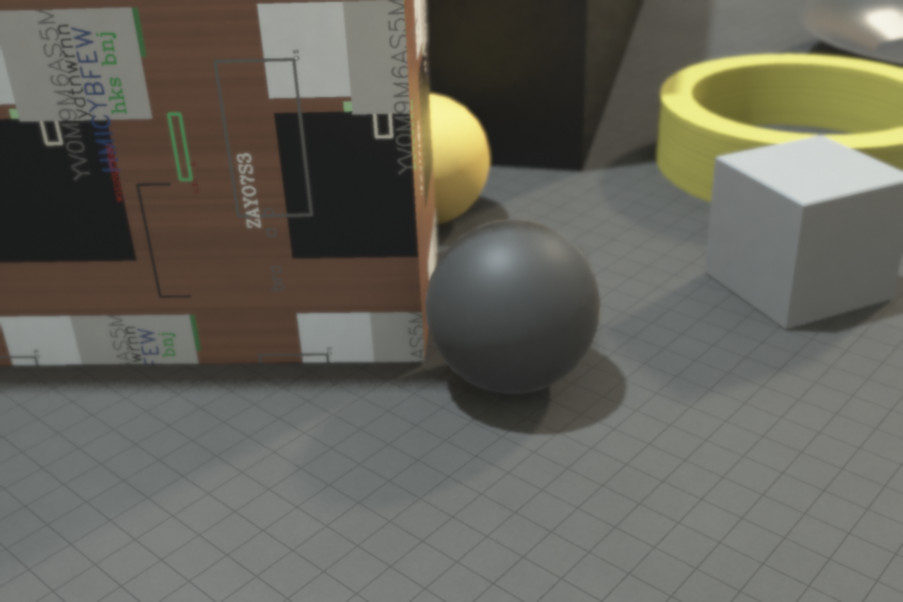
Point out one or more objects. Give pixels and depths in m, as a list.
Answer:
- block (805, 229): 0.244 m

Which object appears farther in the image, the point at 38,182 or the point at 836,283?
the point at 836,283

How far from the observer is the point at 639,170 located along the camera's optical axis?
13.85 inches

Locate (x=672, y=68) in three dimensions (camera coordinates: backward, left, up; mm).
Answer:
(-453, -98, 103)

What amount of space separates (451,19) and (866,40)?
8.75 inches

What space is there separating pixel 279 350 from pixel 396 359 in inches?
1.13

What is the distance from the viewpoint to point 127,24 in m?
0.212

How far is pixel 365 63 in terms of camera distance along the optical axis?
214 mm

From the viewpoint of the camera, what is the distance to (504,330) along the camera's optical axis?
0.214 m

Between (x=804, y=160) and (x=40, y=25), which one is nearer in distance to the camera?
(x=40, y=25)

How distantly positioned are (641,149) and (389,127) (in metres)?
0.171

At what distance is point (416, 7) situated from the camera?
0.237 m

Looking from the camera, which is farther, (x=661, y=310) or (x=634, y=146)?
(x=634, y=146)

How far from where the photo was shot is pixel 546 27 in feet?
1.086

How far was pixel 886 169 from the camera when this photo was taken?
0.842ft

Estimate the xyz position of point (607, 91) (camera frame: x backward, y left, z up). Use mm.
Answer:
(-409, -63, 84)

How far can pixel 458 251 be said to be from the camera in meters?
0.223

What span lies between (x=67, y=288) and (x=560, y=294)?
11.8 cm
